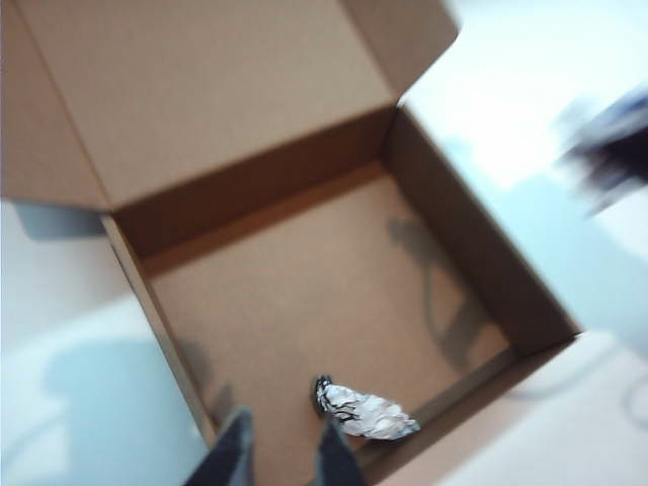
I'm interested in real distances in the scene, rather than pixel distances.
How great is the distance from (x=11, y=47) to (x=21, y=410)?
0.674ft

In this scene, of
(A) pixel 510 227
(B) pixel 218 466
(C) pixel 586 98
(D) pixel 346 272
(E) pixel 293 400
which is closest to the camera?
(B) pixel 218 466

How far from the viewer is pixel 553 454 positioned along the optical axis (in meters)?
0.295

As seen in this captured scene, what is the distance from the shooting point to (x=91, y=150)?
0.261 meters

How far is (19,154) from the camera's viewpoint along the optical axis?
0.751 ft

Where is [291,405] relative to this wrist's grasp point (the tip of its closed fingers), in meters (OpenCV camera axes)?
(-0.016, 0.061, 0.187)

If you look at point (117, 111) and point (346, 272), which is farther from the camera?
point (346, 272)

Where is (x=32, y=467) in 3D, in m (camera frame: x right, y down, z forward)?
(-0.164, 0.122, 0.250)

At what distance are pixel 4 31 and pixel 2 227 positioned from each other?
121 millimetres

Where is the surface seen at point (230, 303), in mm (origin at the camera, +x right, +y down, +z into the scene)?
(-67, 39, 302)

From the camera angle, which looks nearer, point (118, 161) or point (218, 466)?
point (218, 466)

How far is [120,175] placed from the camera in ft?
0.856

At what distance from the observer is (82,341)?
0.280m

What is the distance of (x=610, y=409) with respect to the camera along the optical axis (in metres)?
0.314

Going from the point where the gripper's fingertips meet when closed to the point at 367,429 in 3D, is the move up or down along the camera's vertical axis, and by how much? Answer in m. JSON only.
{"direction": "down", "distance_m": 0.066}

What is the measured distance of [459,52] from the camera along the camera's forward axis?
17.20 inches

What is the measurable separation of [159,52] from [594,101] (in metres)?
0.387

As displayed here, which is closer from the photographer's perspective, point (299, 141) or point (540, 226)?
point (299, 141)

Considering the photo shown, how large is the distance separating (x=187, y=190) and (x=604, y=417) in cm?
31.0

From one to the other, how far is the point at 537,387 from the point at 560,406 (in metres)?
0.019

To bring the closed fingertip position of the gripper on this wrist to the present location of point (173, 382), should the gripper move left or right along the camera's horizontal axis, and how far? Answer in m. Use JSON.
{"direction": "left", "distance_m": 0.087}

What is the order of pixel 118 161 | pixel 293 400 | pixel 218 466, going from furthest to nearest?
pixel 293 400
pixel 118 161
pixel 218 466

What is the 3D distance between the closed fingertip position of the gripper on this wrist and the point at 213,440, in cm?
14.0

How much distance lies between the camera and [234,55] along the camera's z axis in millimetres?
300

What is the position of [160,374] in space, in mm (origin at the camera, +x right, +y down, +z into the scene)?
(-104, 79, 280)

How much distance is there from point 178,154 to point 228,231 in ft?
0.228

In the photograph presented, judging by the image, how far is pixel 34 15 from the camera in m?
0.276
